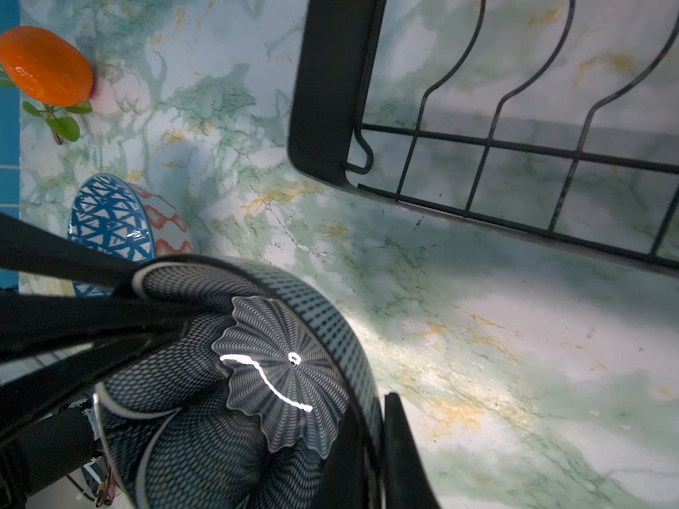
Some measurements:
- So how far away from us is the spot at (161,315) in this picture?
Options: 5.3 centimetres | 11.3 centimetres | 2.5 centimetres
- 11.3 centimetres
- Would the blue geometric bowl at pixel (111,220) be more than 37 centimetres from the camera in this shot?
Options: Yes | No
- No
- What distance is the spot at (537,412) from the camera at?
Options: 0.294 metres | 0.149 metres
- 0.149 metres
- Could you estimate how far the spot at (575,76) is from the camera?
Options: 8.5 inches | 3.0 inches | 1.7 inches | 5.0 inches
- 5.0 inches
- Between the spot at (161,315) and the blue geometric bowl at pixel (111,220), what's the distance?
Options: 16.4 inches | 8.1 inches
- 8.1 inches
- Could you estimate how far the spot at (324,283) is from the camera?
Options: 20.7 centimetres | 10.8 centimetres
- 20.7 centimetres
